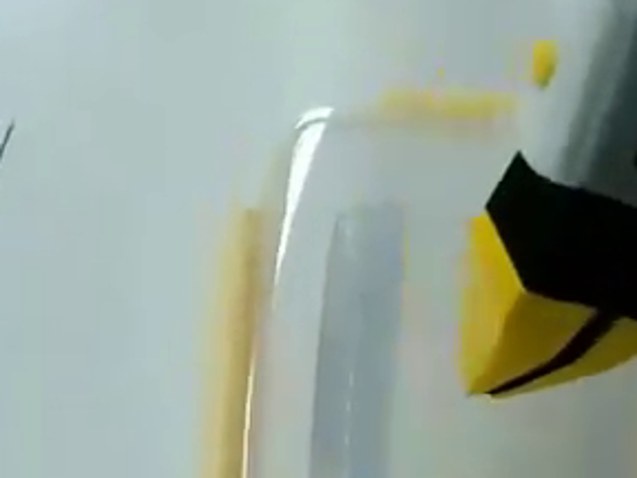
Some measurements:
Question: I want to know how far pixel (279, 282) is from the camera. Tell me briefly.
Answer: About 22.8 cm.

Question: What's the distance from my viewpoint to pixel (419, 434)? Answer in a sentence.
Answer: Its depth is about 18.8 cm.

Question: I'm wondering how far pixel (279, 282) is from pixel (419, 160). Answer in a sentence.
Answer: It comes to 9.2 cm.

